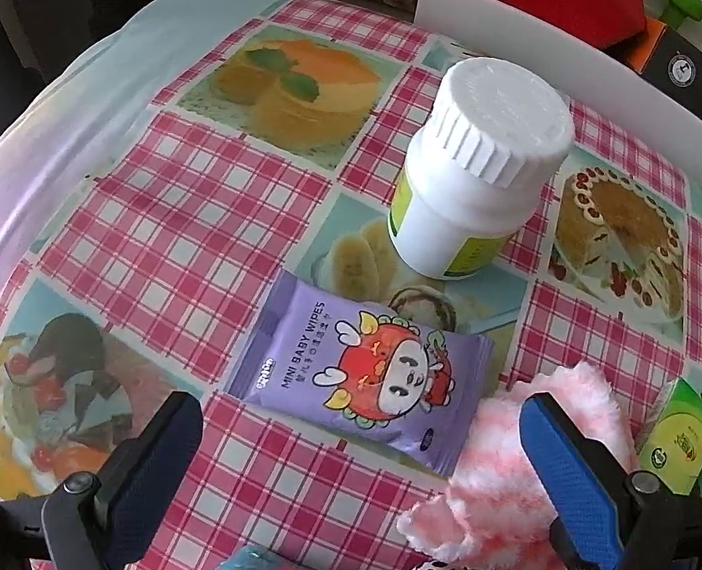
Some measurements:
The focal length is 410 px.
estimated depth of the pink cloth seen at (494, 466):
0.14 m
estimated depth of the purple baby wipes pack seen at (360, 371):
0.16 m
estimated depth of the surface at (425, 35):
0.28 m
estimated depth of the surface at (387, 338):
0.17 m
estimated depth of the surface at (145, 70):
0.24 m
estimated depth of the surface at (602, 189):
0.24 m
